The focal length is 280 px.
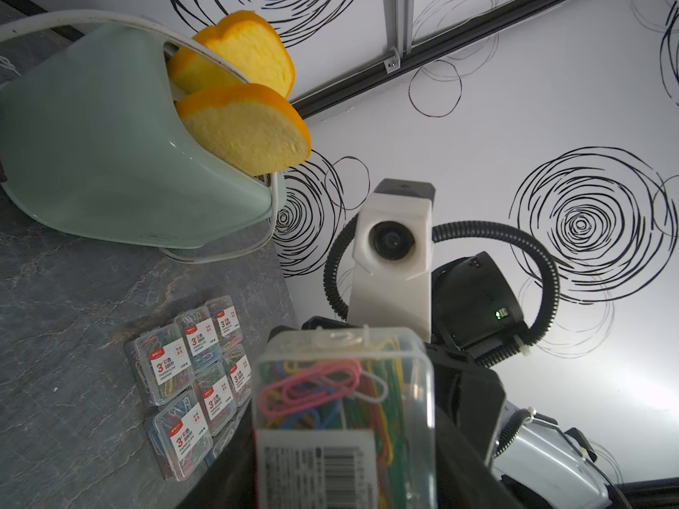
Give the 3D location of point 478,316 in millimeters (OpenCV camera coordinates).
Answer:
(100, 42, 204)

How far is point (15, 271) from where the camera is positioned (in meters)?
0.233

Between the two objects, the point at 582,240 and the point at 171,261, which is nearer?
the point at 171,261

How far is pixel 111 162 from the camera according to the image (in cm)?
21.9

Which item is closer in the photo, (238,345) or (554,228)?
(238,345)

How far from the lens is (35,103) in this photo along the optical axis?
0.225 m

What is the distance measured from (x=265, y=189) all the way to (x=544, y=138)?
0.645 metres

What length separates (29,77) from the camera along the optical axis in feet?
0.759

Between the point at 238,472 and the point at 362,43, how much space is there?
71.4 centimetres

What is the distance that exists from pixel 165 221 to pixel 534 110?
29.61 inches

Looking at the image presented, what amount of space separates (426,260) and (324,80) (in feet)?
2.251

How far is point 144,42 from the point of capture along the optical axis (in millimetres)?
212

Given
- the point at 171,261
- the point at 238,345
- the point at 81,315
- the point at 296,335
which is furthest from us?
the point at 238,345

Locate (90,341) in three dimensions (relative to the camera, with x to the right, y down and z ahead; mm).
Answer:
(-232, 76, 269)

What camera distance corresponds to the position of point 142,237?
0.313 meters

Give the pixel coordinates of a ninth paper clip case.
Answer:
(340, 396)

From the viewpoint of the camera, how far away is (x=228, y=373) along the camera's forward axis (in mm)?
393

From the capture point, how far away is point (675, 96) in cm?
58.2
